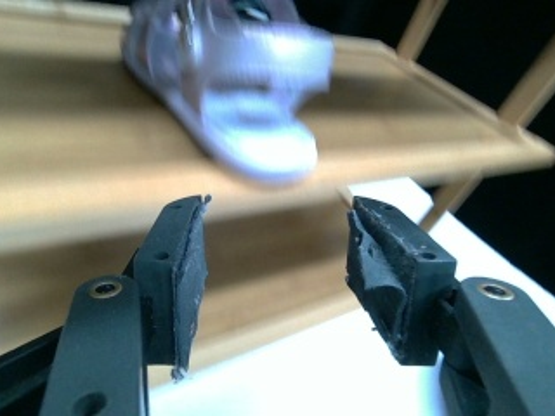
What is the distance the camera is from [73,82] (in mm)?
198

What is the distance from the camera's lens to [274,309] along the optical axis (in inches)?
13.80

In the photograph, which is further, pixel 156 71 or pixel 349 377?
pixel 349 377

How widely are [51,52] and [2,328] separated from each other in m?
0.20

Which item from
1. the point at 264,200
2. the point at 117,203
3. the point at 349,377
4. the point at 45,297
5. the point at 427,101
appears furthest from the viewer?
the point at 427,101

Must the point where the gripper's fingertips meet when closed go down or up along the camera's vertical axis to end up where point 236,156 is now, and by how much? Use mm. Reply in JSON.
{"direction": "up", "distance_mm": 30}

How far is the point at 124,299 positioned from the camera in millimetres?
65

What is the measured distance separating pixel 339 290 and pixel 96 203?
0.994ft

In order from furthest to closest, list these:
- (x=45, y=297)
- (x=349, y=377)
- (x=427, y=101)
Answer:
(x=427, y=101) → (x=349, y=377) → (x=45, y=297)

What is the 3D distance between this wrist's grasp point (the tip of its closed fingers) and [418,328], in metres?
0.05

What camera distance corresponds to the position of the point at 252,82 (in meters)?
0.17

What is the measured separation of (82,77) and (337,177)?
0.15 m

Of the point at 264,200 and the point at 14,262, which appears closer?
the point at 264,200

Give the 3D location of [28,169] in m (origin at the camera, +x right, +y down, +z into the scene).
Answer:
(-0.097, -0.015, 0.138)

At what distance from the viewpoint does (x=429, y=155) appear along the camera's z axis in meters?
0.25

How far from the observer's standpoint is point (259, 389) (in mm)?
295

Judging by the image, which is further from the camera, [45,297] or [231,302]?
[231,302]

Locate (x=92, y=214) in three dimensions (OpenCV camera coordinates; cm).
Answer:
(-6.7, 0.2, 13.1)

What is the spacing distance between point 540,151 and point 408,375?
0.729 ft

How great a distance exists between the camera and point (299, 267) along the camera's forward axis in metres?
0.40

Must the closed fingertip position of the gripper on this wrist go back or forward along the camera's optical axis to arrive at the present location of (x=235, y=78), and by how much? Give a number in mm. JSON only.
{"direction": "forward", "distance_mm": 49}

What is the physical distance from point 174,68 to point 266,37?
59mm

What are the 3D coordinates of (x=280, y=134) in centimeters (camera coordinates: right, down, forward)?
(0.1, -3.6, 18.5)

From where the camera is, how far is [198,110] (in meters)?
0.18

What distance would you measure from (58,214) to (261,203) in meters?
0.09

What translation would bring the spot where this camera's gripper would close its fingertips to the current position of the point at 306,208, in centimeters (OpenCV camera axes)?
(3.5, -0.6, 36.6)

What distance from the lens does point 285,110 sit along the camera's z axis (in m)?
0.20
